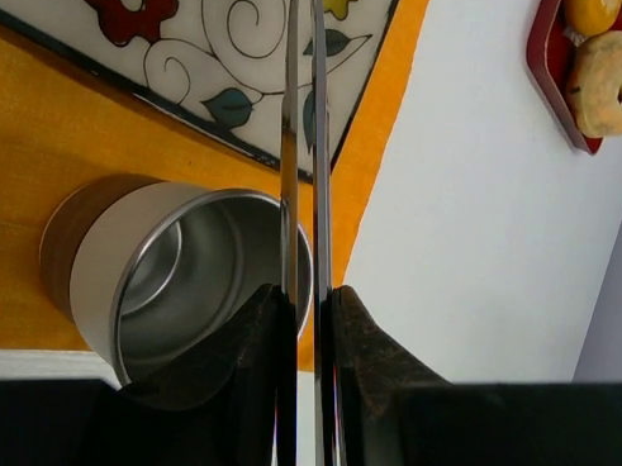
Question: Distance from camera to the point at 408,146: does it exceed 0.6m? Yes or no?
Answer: No

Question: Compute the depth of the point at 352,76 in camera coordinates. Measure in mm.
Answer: It's roughly 271mm from the lens.

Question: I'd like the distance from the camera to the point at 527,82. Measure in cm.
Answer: 46.2cm from the camera.

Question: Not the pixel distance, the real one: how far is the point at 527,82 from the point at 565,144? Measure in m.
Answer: I get 0.143m.

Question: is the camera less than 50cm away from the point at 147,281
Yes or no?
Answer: Yes

